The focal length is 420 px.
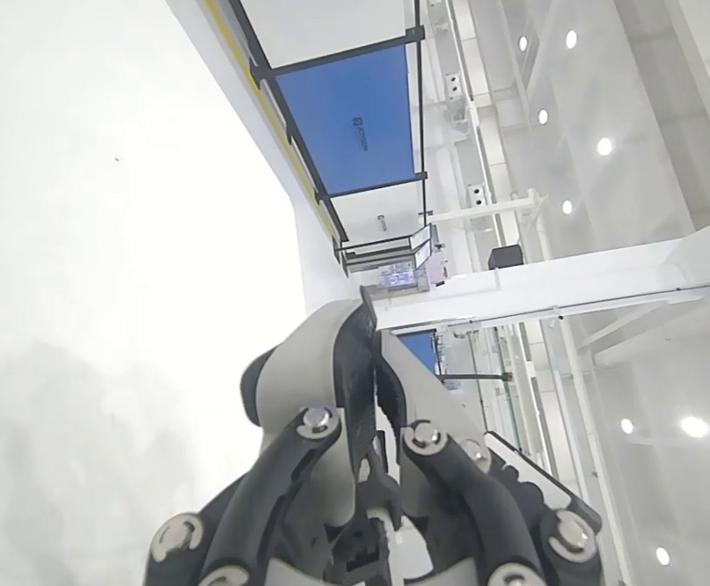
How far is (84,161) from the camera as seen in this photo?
0.889 feet

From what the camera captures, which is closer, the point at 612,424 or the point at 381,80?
the point at 381,80

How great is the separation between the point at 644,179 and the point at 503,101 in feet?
7.346

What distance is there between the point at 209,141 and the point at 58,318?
0.972ft

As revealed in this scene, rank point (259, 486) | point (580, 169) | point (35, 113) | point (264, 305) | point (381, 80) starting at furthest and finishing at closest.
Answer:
point (580, 169) → point (381, 80) → point (264, 305) → point (35, 113) → point (259, 486)

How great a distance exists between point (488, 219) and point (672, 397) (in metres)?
2.773

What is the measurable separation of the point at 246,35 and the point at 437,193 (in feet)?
10.181

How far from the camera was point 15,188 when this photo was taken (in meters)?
0.218

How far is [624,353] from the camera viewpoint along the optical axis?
4.385 m

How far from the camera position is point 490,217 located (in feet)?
16.669

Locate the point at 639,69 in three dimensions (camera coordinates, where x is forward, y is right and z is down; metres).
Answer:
(3.845, 2.698, -2.115)

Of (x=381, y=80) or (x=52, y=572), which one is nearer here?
(x=52, y=572)

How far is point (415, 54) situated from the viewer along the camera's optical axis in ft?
8.065

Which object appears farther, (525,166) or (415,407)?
(525,166)

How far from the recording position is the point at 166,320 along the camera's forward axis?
12.63 inches

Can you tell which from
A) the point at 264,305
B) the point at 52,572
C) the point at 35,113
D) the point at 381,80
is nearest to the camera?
the point at 52,572

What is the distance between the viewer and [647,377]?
3986 mm

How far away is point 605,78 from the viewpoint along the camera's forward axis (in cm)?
417.9

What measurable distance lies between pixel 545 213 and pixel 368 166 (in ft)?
9.252

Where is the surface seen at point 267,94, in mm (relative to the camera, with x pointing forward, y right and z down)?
(2762, -563, -1284)

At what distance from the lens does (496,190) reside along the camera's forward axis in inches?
210.67

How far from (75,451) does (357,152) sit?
313.4 cm

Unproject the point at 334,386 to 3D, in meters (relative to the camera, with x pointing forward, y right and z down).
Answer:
(0.102, -0.005, 0.025)
